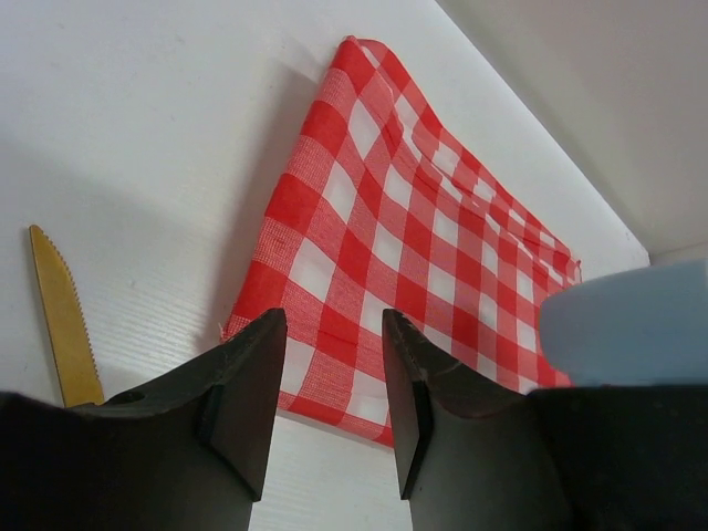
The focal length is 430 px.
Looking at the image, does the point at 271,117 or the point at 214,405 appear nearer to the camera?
the point at 214,405

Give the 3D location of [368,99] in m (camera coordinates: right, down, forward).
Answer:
(0.008, -0.118, 0.295)

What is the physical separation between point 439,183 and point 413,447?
1.062ft

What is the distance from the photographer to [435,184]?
38.0 cm

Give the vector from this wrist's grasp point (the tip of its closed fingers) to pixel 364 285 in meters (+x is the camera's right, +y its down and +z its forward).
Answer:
(0.011, -0.007, 0.133)

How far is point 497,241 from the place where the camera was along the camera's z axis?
42.8 centimetres

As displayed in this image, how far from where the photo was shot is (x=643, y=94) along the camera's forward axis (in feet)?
1.878

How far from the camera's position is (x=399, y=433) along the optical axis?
0.363 ft

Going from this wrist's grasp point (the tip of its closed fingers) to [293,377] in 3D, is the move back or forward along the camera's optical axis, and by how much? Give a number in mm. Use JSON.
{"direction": "forward", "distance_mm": 76}

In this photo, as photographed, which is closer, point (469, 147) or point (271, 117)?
point (271, 117)

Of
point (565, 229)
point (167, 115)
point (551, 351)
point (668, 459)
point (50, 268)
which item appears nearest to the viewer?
point (668, 459)

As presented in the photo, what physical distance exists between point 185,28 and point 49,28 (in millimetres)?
75

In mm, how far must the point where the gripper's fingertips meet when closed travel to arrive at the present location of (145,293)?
111

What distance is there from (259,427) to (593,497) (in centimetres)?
9.3

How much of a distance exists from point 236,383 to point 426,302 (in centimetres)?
25.2

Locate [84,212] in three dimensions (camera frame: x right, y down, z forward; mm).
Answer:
(-126, -27, 198)

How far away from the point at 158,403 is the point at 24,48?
0.218m

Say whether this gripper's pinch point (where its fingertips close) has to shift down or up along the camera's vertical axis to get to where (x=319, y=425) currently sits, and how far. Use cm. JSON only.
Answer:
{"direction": "down", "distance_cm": 7.3}

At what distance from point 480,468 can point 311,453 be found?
0.208m

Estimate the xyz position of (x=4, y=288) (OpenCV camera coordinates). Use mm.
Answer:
(-142, 7, 172)

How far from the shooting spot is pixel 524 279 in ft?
1.461

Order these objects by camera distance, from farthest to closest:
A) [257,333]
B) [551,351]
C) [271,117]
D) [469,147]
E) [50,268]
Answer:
[469,147] → [551,351] → [271,117] → [50,268] → [257,333]

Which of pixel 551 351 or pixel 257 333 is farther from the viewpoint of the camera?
pixel 551 351

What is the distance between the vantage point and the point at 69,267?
189mm

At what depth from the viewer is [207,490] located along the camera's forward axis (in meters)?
0.071

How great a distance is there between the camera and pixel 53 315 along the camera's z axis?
0.584ft

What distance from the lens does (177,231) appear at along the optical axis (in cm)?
22.5
